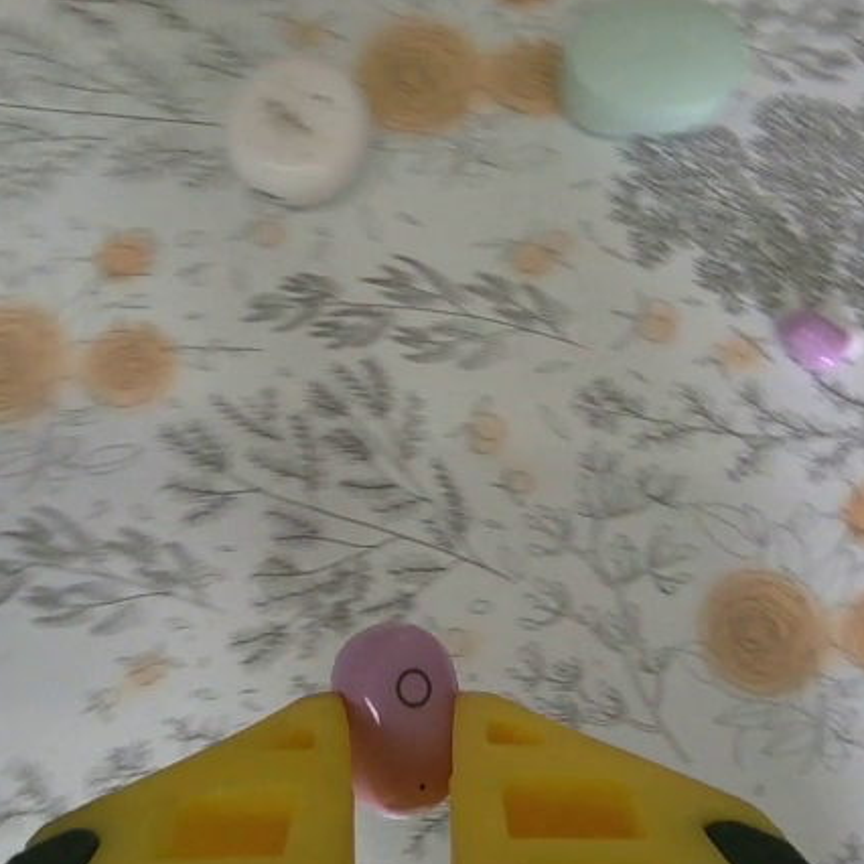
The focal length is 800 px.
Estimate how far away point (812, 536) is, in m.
0.254
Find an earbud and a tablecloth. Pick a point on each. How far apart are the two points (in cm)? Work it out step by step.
Earbud: pixel (398, 718), depth ≈ 8.6 cm
Tablecloth: pixel (345, 459), depth ≈ 25.7 cm
Gap across the image ≈ 2.8 cm
Depth gap = 25.7 - 8.6 = 17.1 cm
Distance = √(gap across the image² + depth gap²) = √(2.8² + 17.1²) = 17.3 cm
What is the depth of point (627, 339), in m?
0.265
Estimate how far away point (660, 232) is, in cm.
27.1
